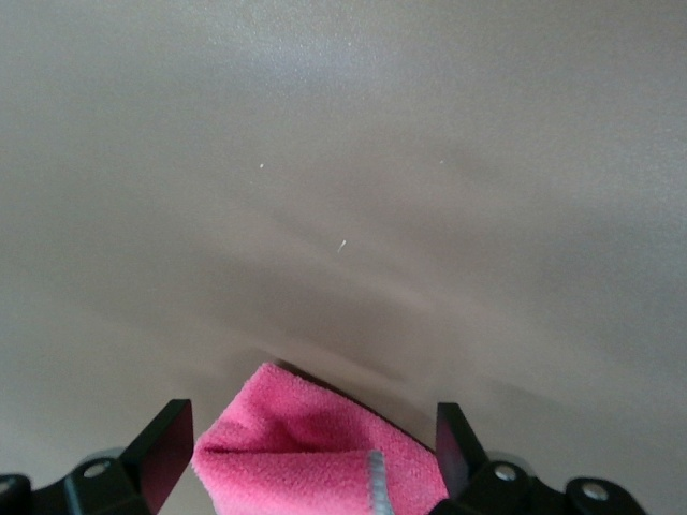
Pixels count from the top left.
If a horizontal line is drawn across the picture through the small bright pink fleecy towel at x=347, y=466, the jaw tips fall above it.
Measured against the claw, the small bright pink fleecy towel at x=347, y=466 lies right.
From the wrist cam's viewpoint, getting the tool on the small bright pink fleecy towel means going down.
